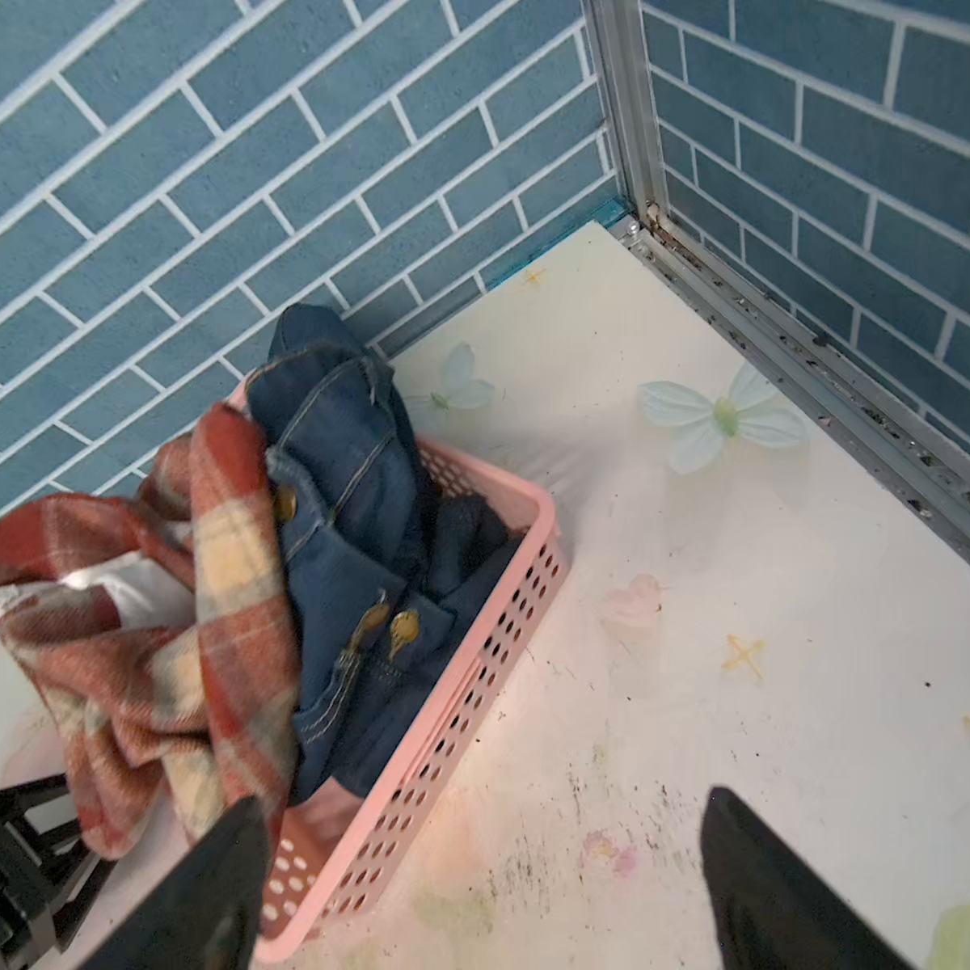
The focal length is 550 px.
[INFO] the basket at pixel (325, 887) left or right of hand: left
[INFO] sideways move to the denim at pixel (384, 547) (mm; positive means right): -49
[INFO] the denim at pixel (384, 547) axial distance ahead of gripper (mm): 210
[INFO] the basket height off gripper centerline, wrist view (mm; count down as positive): +198
